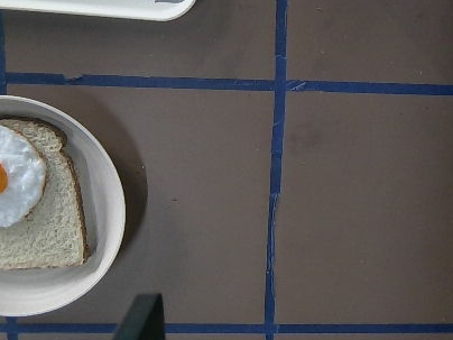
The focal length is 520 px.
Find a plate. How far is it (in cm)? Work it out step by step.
Pixel: (17, 293)
Opposite edges: (22, 98), (22, 315)
Apparent size = 315 − 98 = 217 px
Actual size ≈ 19.9 cm
Depth = focal length × actual size ÷ apparent size = 520 × 19.9 ÷ 217 = 47.7 cm
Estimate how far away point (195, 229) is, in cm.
48.5
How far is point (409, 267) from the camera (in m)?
0.504
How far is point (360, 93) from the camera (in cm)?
47.3
